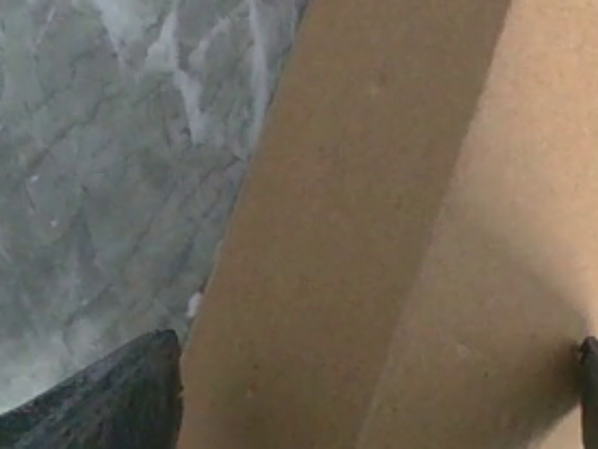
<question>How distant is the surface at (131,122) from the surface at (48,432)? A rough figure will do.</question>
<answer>0.07 m.</answer>
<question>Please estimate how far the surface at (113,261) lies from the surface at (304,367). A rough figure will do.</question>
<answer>0.05 m.</answer>
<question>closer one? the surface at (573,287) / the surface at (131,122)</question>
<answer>The surface at (573,287).</answer>
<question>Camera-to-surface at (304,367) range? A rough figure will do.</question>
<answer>0.14 m.</answer>
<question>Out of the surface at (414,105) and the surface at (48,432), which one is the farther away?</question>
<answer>The surface at (414,105).</answer>
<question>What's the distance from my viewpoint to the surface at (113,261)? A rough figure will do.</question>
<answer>0.17 m.</answer>
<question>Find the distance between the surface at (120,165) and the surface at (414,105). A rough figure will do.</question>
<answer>0.06 m.</answer>
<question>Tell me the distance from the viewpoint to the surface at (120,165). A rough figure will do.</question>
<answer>0.17 m.</answer>
